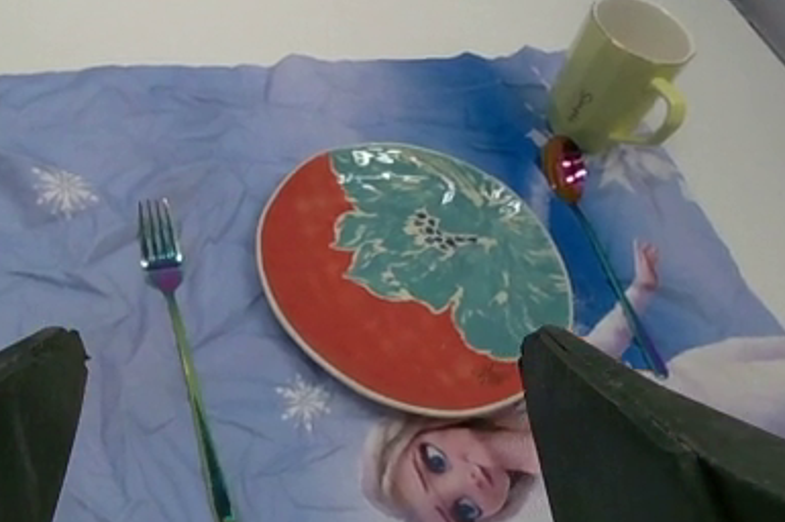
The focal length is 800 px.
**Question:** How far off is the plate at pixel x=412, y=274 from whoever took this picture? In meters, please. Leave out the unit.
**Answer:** 0.534

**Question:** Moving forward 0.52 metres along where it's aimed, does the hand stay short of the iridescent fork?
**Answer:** No

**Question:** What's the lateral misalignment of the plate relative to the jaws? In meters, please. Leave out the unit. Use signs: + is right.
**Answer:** +0.059

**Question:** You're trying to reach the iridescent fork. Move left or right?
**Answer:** left

